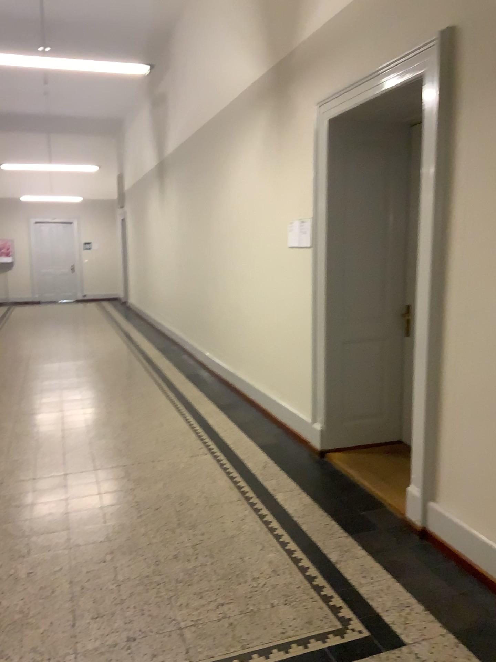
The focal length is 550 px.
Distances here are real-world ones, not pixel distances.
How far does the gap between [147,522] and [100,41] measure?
137 inches

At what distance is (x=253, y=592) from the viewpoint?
242cm

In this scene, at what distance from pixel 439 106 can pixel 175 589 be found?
8.37 feet

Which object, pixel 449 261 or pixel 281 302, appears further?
pixel 281 302

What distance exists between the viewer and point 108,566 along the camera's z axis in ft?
8.61

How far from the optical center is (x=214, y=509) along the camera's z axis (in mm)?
3186

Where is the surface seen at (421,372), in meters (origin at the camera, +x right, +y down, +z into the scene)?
(0.89, 0.25, 2.82)

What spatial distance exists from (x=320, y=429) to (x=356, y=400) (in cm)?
35

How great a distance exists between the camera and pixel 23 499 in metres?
3.35

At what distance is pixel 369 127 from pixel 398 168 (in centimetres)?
36

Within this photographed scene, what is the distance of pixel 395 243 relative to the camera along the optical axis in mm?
3979

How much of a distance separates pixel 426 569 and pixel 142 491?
5.63ft

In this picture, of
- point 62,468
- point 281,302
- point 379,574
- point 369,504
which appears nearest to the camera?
point 379,574

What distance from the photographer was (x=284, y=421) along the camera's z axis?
4578 mm

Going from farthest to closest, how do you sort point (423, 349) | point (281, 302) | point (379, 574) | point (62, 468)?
point (281, 302)
point (62, 468)
point (423, 349)
point (379, 574)

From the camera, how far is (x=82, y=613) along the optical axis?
230cm

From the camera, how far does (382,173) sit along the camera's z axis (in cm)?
386

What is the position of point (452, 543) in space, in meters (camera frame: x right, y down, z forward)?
(1.00, 1.07, 2.70)

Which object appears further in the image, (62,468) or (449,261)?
(62,468)

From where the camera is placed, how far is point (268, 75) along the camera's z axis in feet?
15.4

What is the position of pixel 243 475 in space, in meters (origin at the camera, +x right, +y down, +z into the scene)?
(-0.03, 1.00, 3.64)

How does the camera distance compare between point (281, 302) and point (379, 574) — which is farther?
point (281, 302)

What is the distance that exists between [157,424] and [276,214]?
2.04m
